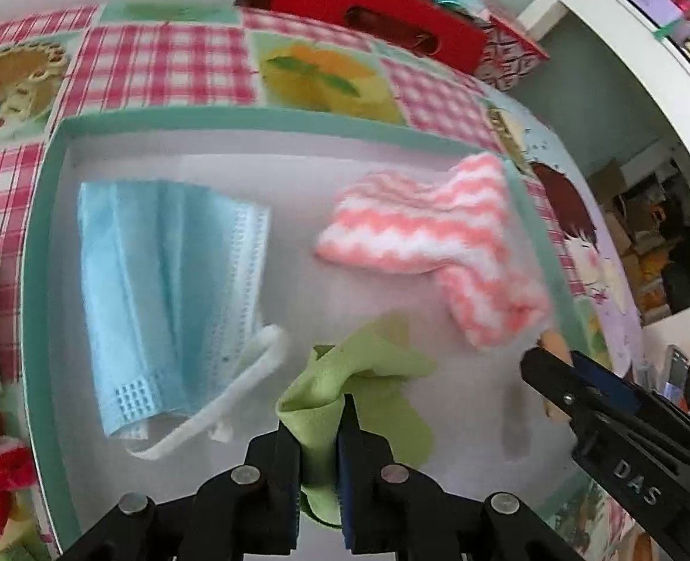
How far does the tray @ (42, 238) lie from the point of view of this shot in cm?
9.8
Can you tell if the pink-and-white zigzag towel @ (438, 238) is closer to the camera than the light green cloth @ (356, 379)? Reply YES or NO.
NO
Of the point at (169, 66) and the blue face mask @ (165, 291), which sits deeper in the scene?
point at (169, 66)
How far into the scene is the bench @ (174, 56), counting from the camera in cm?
18.8
